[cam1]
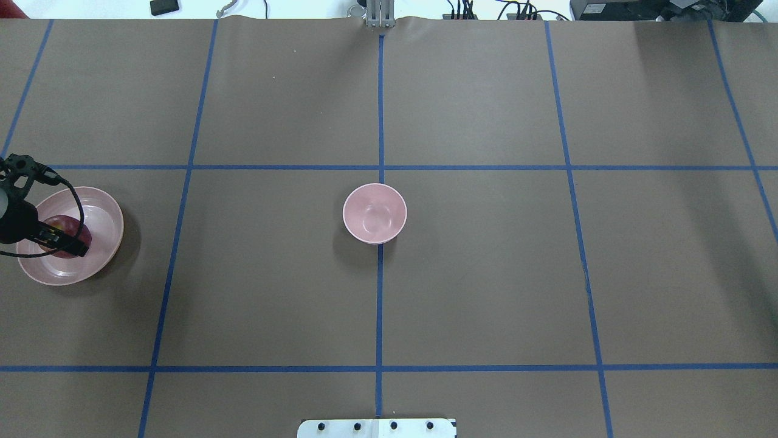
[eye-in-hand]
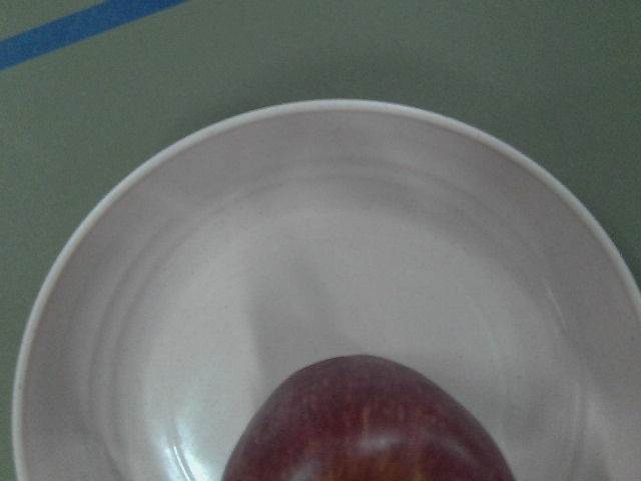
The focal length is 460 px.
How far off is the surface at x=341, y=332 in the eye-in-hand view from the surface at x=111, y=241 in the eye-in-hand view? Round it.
Approx. 8 cm.
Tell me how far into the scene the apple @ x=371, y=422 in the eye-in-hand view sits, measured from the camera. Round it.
Approx. 13 cm.
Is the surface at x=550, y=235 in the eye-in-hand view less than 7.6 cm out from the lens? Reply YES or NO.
NO.
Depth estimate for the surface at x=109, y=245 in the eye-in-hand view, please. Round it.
Approx. 15 cm.
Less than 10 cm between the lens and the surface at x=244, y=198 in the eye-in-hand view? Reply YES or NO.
NO.
